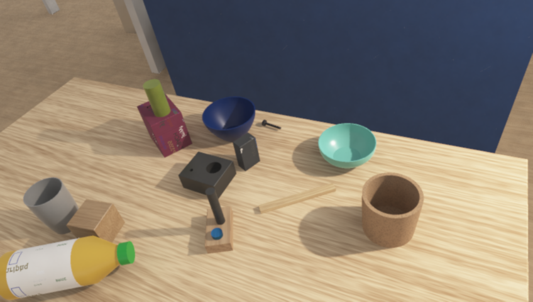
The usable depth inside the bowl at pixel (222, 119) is 2 inches.
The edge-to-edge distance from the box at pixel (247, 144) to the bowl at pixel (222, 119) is 1 inch.
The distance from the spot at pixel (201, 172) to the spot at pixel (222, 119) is 6 inches.
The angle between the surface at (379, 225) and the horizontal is 88°.
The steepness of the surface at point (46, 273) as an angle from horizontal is 47°.
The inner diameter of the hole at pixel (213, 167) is 1 inch.
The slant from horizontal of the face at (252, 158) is 90°.
